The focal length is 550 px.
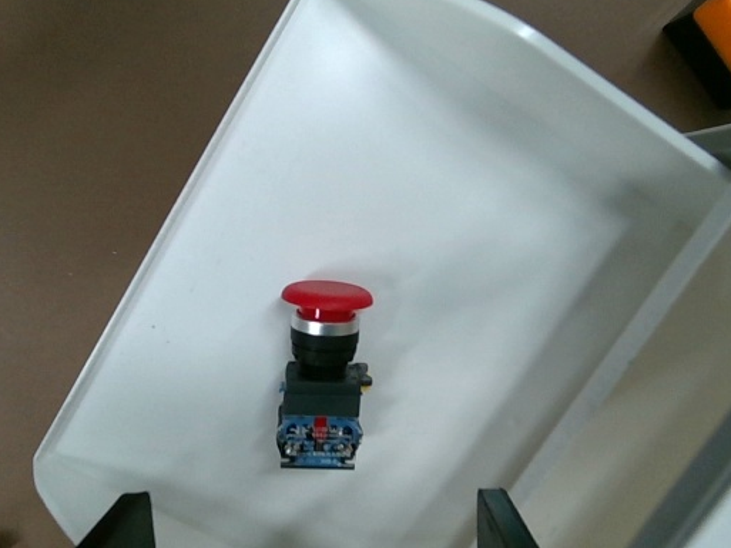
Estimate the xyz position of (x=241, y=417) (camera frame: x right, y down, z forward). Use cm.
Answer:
(-5.9, 6.9, 25.9)

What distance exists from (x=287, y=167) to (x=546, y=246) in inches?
4.92

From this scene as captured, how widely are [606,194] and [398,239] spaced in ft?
0.32

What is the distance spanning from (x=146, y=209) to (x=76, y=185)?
0.05 meters

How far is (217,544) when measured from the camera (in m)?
0.27

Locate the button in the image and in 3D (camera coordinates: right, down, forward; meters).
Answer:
[324,370], at (-0.018, 0.041, 0.231)

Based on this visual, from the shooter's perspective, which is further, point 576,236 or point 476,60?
point 576,236

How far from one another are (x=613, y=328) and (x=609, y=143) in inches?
3.45

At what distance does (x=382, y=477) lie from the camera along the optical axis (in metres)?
0.27

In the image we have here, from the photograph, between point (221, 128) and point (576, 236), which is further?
point (576, 236)

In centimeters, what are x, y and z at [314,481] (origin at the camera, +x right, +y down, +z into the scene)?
(-2.6, 10.3, 26.8)

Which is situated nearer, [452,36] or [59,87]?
[452,36]

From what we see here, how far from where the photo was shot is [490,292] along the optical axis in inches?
10.28

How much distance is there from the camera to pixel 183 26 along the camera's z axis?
37.2cm

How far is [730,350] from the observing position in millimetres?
191

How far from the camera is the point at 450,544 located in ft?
0.91

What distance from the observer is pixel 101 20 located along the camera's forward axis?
0.37 m

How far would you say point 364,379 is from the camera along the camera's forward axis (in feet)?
0.76
